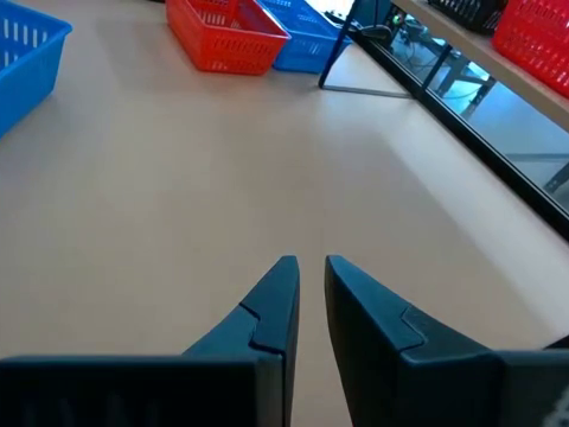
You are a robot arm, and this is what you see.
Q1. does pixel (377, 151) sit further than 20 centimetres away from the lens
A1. yes

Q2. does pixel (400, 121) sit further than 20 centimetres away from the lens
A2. yes

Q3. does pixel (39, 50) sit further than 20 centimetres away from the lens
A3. yes

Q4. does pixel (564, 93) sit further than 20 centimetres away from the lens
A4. yes

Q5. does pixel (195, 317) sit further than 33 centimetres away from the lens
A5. no

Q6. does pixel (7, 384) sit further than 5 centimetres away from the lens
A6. no

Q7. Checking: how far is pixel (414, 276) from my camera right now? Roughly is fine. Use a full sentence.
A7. The camera is separated from pixel (414, 276) by 32 centimetres.

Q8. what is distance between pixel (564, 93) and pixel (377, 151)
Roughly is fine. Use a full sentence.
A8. As the crow flies, pixel (564, 93) to pixel (377, 151) is 19 centimetres.

